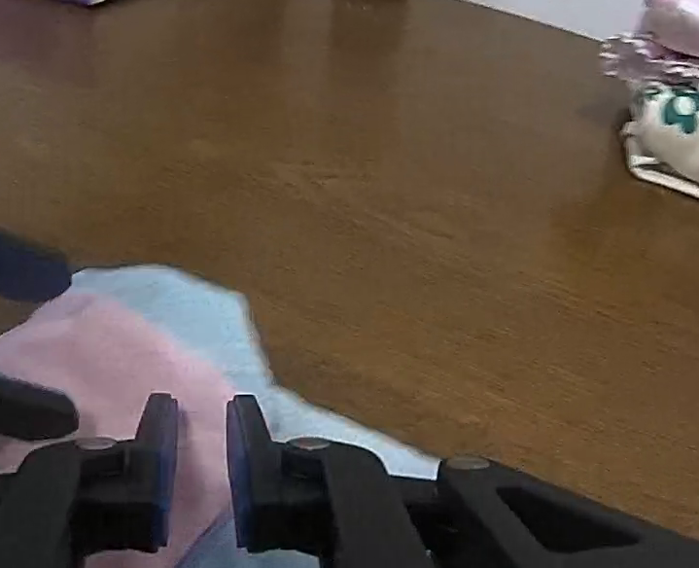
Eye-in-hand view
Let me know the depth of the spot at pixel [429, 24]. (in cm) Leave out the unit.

51.4

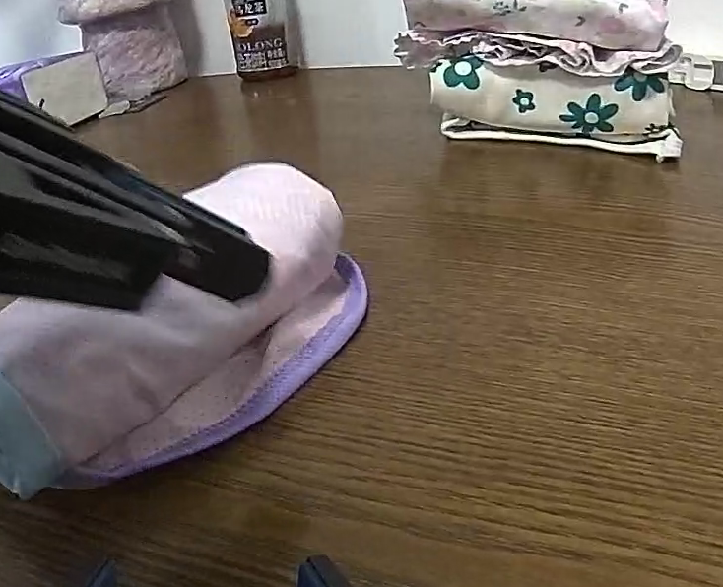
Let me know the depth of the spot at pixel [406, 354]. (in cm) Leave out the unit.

26.2

